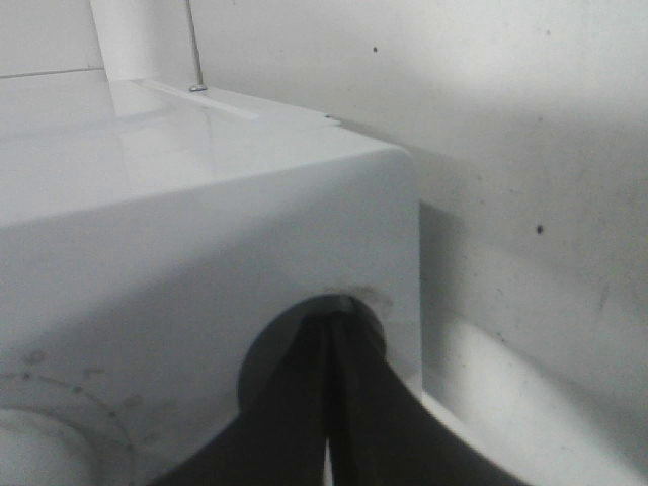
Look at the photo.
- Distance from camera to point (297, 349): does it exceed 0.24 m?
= No
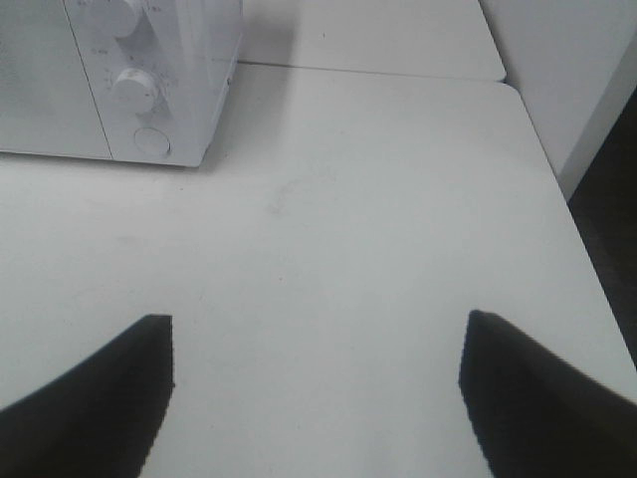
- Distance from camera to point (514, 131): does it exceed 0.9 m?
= No
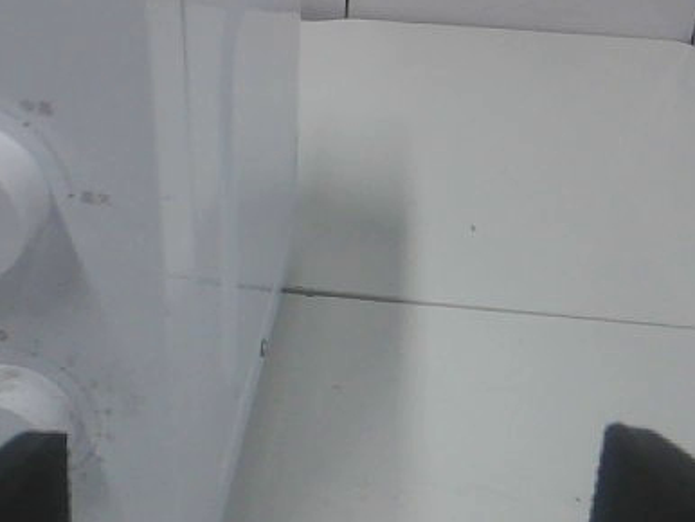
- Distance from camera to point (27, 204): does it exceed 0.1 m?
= Yes
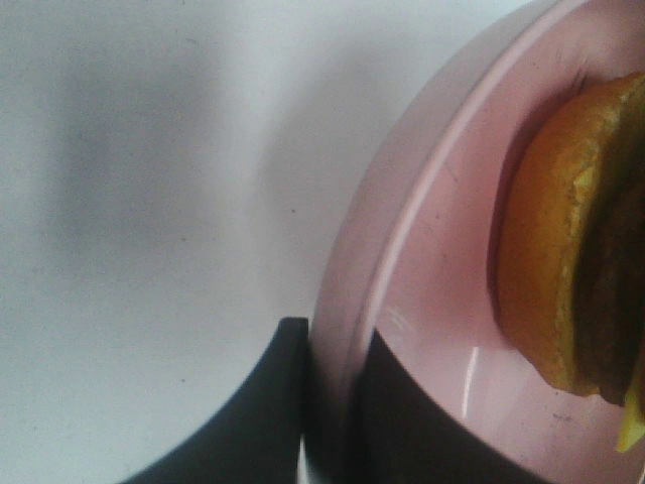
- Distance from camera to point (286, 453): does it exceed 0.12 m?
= No
